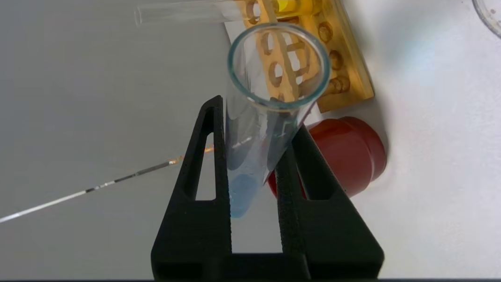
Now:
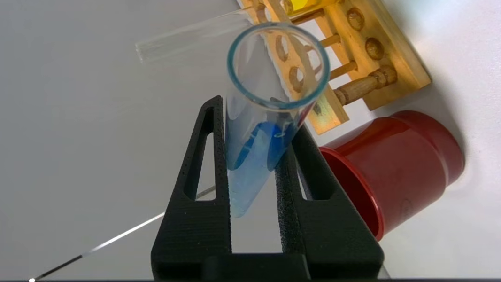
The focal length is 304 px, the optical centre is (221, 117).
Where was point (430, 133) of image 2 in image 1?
[366, 137]
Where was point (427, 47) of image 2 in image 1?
[376, 67]
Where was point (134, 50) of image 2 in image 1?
[105, 16]
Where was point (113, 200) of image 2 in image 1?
[59, 163]
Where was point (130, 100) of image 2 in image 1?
[92, 65]
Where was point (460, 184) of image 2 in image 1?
[379, 182]
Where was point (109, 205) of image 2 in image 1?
[54, 167]
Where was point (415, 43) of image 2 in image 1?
[367, 62]
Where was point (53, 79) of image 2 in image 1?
[9, 25]
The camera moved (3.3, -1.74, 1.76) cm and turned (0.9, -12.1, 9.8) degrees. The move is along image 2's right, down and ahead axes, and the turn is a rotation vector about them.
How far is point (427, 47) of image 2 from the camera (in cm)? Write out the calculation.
Match in image 1: (376, 67)
Lens distortion: small
Corrected for the turn = (376, 67) rotated by (-0.9, 12.1, -9.8) degrees = (454, 30)
Shift in x = 454 - 427 = 27 px
Pixels from centre = 454 - 221 = 233 px
Depth = (focal length × move right - pixels from centre × move ahead) / shift = (304 × 3.3 - 233 × 1.76) / 27 = (1003.2 - 410.08) / 27 = 593.12 / 27 = 22.0 cm
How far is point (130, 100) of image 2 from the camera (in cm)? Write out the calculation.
Match in image 1: (92, 65)
Lens distortion: small
Corrected for the turn = (92, 65) rotated by (-0.9, 12.1, -9.8) degrees = (156, 89)
Shift in x = 156 - 130 = 26 px
Pixels from centre = 156 - 221 = -65 px
Depth = (focal length × move right - pixels from centre × move ahead) / shift = (304 × 3.3 - (-65) × 1.76) / 26 = (1003.2 - (-114.4)) / 26 = 1117.6 / 26 = 43.0 cm
